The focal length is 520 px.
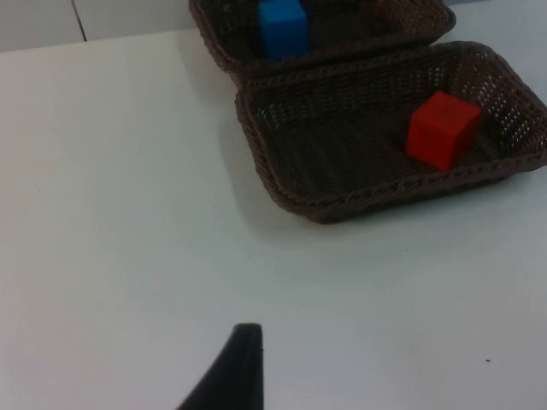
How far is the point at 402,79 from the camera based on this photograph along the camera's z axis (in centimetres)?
58.9

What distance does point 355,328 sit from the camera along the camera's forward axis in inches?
17.19

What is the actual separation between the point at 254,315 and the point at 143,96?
338 millimetres

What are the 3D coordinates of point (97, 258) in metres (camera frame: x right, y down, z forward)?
(-0.166, 0.040, 0.487)

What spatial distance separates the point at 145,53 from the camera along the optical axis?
707 mm

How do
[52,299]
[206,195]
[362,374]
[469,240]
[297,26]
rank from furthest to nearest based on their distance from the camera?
1. [297,26]
2. [206,195]
3. [469,240]
4. [52,299]
5. [362,374]

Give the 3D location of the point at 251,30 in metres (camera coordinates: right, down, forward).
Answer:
(-0.033, -0.246, 0.703)

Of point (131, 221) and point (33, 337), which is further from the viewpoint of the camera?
point (131, 221)

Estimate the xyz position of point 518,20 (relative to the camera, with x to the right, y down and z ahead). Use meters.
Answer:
(0.341, -0.275, 0.745)

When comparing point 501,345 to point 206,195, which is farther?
point 206,195

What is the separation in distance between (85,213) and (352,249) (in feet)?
0.869

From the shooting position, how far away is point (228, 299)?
0.457 metres

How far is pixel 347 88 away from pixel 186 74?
8.63 inches

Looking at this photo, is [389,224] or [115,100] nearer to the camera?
[389,224]

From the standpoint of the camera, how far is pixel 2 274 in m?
0.477

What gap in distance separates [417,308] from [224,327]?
16.5 cm

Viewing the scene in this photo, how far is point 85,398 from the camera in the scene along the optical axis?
0.402 metres

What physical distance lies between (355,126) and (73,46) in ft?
1.348

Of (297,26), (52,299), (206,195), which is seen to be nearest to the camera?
(52,299)

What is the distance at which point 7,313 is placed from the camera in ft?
1.481

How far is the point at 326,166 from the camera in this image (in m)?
0.540

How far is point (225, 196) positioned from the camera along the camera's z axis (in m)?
0.536

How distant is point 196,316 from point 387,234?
0.195 m
